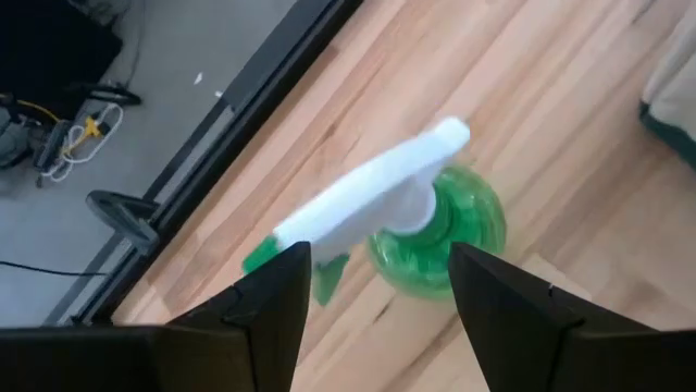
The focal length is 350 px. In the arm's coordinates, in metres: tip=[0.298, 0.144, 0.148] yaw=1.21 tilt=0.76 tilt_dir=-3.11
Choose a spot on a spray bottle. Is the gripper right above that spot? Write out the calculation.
Spray bottle: at (411, 203)
Where the gripper would land: (441, 295)
Gap right in the image ≈ 0.007 m, ignoring height (the point only appears left of the landing spot because of the viewpoint)
Gap up in the image ≈ 0.025 m
Image right, in the arm's axes = (cos(yaw), sin(yaw)) = (cos(1.21), sin(1.21)) = (0.353, 0.936)
Image up, in the arm's axes = (-sin(yaw), cos(yaw)) = (-0.936, 0.353)
Move = gap right * image right + gap up * image up = 0.007 * (0.353, 0.936) + 0.025 * (-0.936, 0.353) = (-0.021, 0.015) m
Target = tip + move = (0.298, 0.144) + (-0.021, 0.015) = (0.277, 0.159) m
Distance to move = sqrt((-0.021)^2 + 0.015^2) = 0.026 m
Lined up (within 0.02 m)? 0.026 >= 0.02, so no
